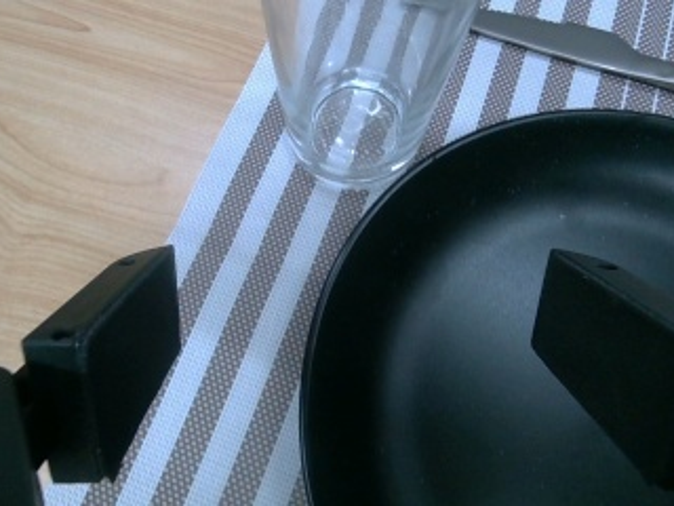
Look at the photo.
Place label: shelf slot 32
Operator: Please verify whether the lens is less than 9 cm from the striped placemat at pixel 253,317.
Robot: no
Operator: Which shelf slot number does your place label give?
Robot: Slot 32
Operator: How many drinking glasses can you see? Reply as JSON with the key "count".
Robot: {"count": 1}
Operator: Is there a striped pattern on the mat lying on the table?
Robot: Yes, the mat has a striped pattern.
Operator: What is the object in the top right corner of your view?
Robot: It is a grey metal utensil that looks like a knife.
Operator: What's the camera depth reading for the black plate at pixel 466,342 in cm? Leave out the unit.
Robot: 17.0
